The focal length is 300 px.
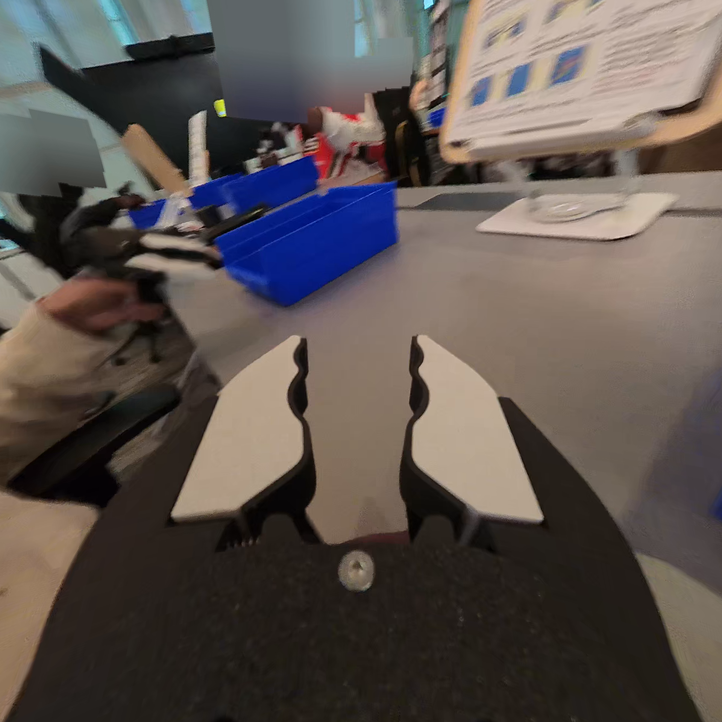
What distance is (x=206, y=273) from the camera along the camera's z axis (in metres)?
0.374

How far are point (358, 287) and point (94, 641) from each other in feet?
1.539

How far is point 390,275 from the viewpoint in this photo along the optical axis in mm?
488

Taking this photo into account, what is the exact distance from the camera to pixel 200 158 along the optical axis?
6.603 feet

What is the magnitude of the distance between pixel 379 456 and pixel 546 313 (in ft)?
0.758

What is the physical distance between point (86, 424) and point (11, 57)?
533.2cm

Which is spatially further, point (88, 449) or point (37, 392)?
point (88, 449)

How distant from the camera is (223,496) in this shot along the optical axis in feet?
0.210

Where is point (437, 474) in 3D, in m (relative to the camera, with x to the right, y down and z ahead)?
(0.017, 0.026, 0.069)

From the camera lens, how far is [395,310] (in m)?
0.400

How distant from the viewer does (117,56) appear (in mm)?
3524

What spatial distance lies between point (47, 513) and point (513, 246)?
624 millimetres

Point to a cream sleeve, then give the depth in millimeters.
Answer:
(35, 375), 338 millimeters

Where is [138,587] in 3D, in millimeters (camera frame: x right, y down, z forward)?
(-37, 38, 50)

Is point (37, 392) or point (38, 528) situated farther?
point (37, 392)

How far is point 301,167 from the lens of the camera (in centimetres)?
102.8

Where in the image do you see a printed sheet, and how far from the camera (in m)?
(578, 66), 0.341 m

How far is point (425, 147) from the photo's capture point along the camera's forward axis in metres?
1.532
